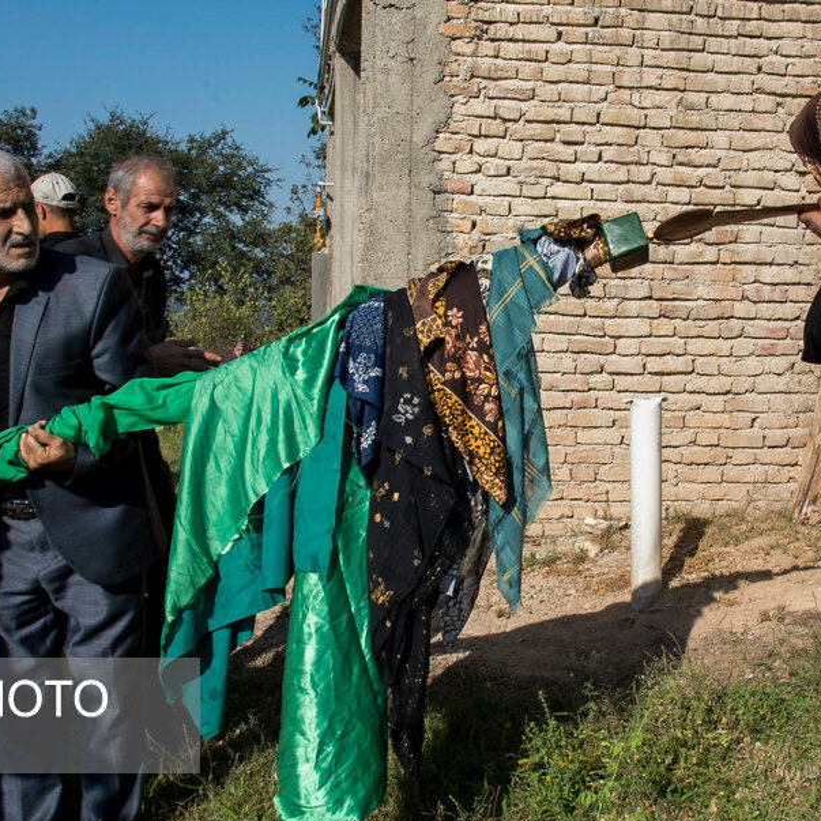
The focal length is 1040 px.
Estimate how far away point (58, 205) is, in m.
5.08
